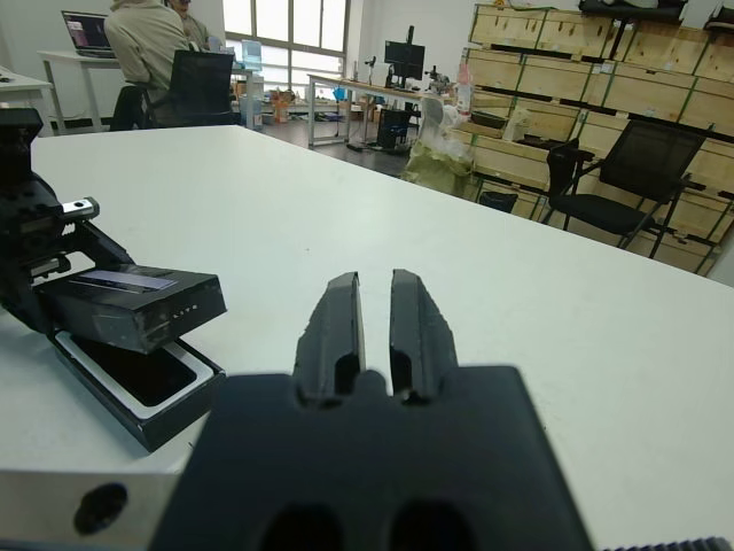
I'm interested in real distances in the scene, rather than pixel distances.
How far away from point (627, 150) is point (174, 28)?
288.4 cm

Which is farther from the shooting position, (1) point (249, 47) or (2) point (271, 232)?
(1) point (249, 47)

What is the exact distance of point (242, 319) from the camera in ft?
0.903

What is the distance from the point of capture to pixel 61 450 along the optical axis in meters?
0.170

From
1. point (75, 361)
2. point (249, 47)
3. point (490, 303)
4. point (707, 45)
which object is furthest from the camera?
point (249, 47)

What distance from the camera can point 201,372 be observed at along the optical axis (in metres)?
0.203

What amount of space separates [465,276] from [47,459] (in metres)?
0.366

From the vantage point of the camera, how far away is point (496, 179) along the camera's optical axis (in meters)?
2.818

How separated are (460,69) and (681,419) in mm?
3539

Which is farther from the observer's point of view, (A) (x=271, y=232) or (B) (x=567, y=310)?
(A) (x=271, y=232)

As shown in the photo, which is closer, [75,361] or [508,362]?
[75,361]

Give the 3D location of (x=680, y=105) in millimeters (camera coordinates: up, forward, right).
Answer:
(1190, 2076, 1895)

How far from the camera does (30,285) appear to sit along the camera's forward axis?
0.673 feet

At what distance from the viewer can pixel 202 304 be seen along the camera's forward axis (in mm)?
195

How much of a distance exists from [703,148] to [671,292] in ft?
8.189

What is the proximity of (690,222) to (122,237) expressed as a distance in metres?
3.021

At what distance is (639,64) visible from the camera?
2.175 meters

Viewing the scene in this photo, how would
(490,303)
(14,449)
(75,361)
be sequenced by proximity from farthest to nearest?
(490,303)
(75,361)
(14,449)

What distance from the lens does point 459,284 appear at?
375mm

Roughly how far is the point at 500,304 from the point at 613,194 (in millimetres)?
2593

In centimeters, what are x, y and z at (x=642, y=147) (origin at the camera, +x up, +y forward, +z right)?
(88.7, 202.9, 159.2)

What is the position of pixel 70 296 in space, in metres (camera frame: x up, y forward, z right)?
(-0.001, 0.192, -0.177)

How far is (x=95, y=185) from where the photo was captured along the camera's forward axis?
1.530 feet
